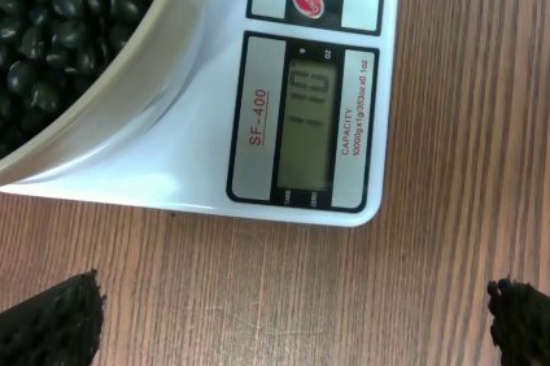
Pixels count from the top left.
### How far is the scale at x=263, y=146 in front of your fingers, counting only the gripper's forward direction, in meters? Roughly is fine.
approximately 0.08 m

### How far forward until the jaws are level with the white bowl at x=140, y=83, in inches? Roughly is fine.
approximately 1 in

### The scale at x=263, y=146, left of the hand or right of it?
left

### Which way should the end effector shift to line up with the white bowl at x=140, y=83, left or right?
left

